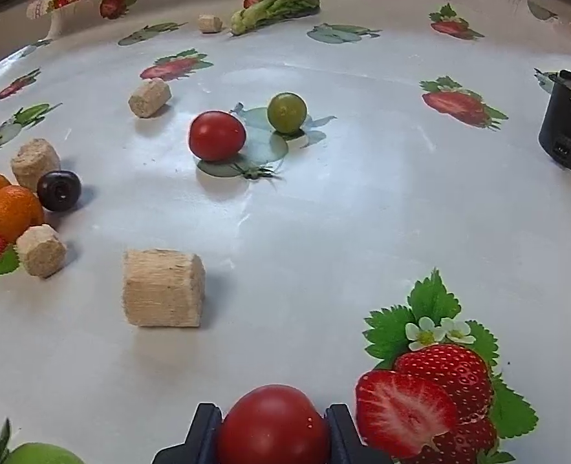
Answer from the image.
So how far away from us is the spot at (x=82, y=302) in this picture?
16.8cm.
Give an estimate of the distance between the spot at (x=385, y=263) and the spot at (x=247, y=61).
26.7cm.
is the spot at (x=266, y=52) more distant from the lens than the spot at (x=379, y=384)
Yep.
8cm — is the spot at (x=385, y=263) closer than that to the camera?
Nope.
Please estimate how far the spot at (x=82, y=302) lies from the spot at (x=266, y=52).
31.0cm.
